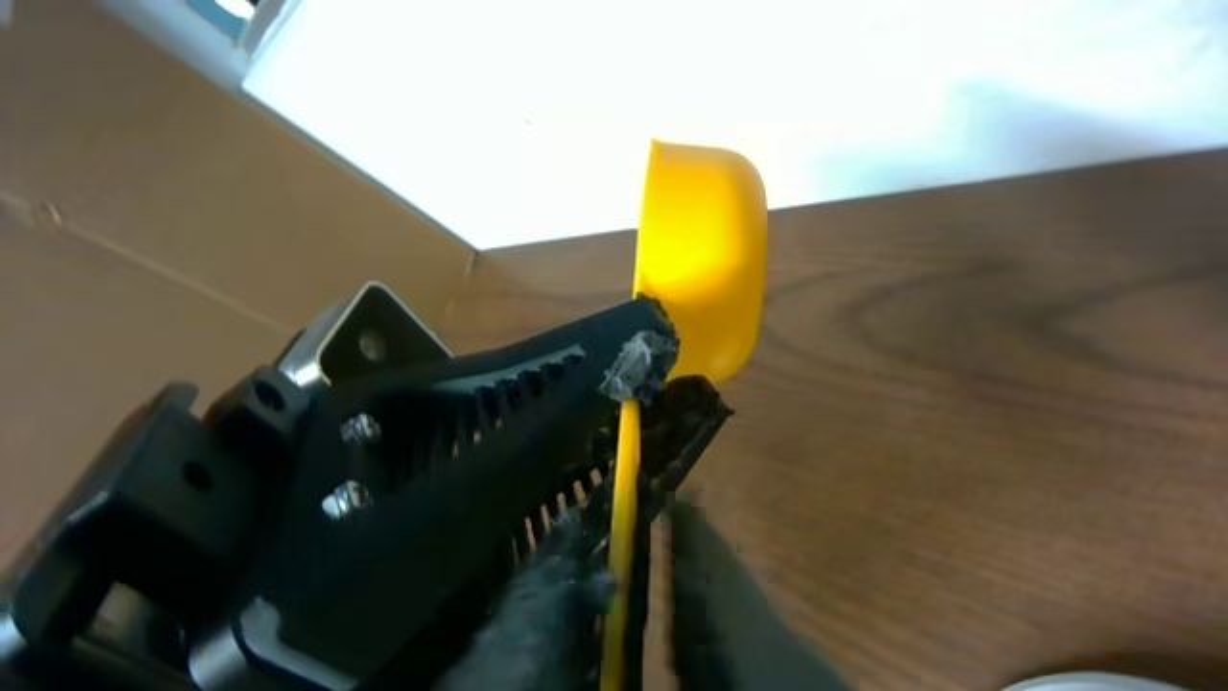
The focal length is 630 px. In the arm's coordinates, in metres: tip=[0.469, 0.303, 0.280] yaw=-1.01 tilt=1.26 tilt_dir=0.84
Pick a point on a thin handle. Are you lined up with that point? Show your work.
Thin handle: at (628, 503)
Going straight down, the gripper lands: below the picture
Gap right in the picture: about 0.010 m
Gap up in the picture: about 0.004 m
Picture right, in the arm's axes = (cos(yaw), sin(yaw)) = (cos(-1.01), sin(-1.01)) = (0.532, -0.847)
Picture up, in the arm's axes = (-sin(yaw), cos(yaw)) = (0.847, 0.532)
Move = gap right * picture right + gap up * picture up = 0.010 * (0.532, -0.847) + 0.004 * (0.847, 0.532) = (0.009, -0.006) m
New position = tip + move = (0.469, 0.303) + (0.009, -0.006) = (0.478, 0.297) m
Distance to move = sqrt(0.009^2 + (-0.006)^2) = 0.011 m
Lined up (within 0.02 m)? 0.011 < 0.02, so yes
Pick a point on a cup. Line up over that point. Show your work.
Cup: at (705, 252)
Going straight down, the gripper lands: below the picture
Gap right in the picture: about 0.020 m
Gap up in the picture: about 0.066 m
Picture right, in the arm's axes = (cos(yaw), sin(yaw)) = (cos(-1.01), sin(-1.01)) = (0.532, -0.847)
Picture up, in the arm's axes = (-sin(yaw), cos(yaw)) = (0.847, 0.532)
Move = gap right * picture right + gap up * picture up = 0.020 * (0.532, -0.847) + 0.066 * (0.847, 0.532) = (0.067, 0.018) m
New position = tip + move = (0.469, 0.303) + (0.067, 0.018) = (0.536, 0.321) m
Distance to move = sqrt(0.067^2 + 0.018^2) = 0.069 m
Lined up already (within 0.02 m)? 0.069 >= 0.02, so no
